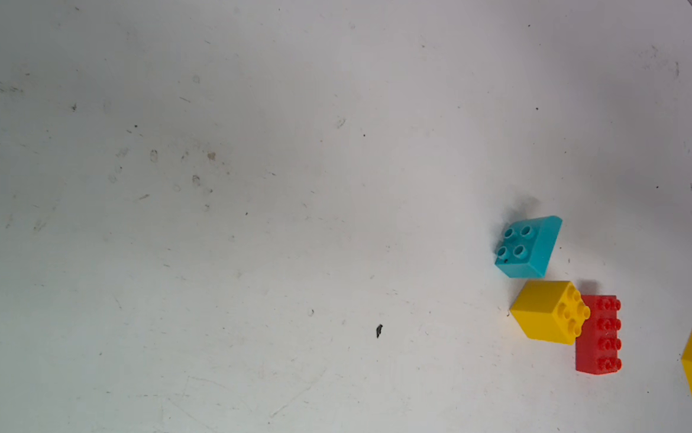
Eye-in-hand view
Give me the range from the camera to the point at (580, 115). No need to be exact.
38 cm
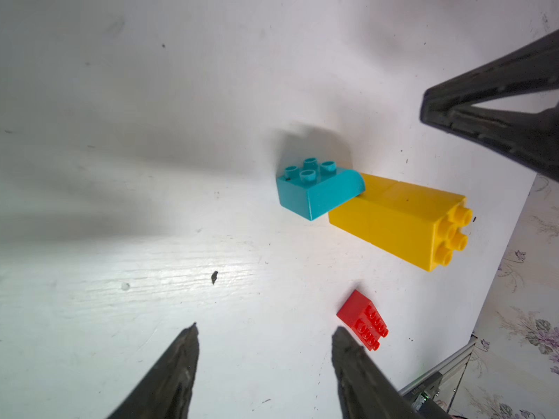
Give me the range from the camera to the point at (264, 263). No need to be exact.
17 cm
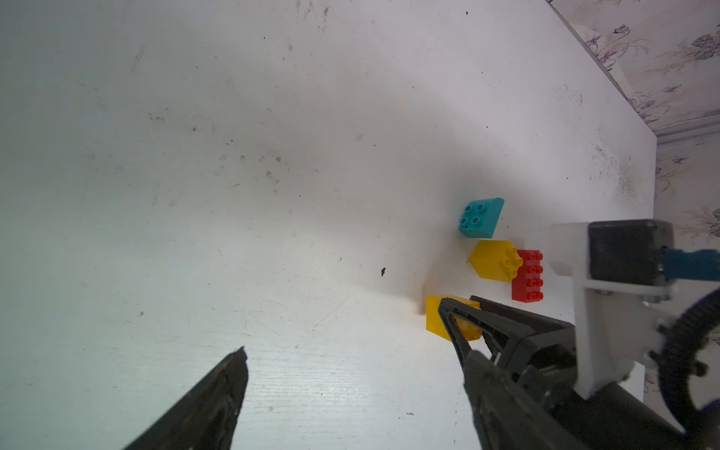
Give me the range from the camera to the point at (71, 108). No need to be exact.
16 cm
